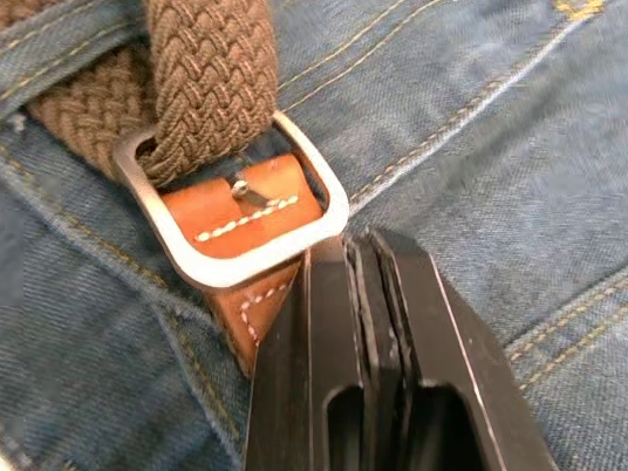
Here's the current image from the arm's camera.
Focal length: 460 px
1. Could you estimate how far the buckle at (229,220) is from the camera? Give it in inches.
3.9 in
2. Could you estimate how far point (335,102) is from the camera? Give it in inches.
5.1 in
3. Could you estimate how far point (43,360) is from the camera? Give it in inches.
3.8 in
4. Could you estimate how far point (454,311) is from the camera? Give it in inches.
2.6 in
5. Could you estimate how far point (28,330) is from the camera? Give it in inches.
3.9 in
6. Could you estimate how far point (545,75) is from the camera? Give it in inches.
5.5 in
